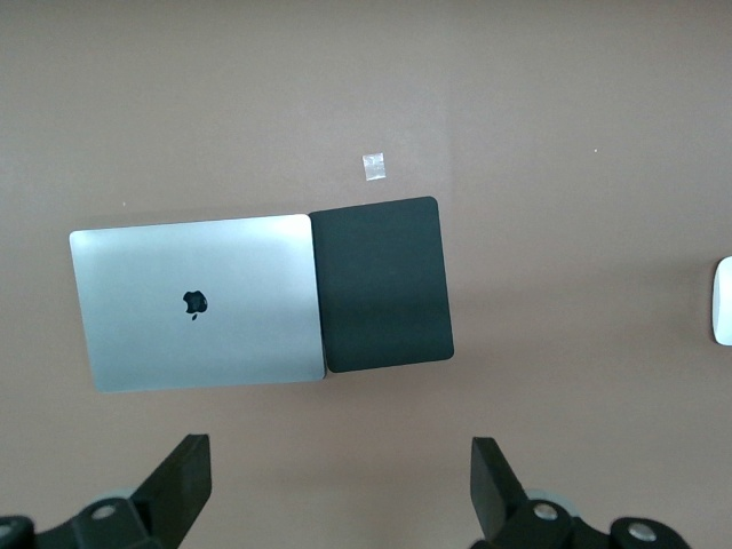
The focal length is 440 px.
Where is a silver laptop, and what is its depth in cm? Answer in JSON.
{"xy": [204, 303], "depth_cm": 54.5}
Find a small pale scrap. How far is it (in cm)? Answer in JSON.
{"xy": [374, 168], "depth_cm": 53.3}
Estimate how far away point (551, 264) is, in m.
0.546
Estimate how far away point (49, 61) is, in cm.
52.4
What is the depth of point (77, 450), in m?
0.596
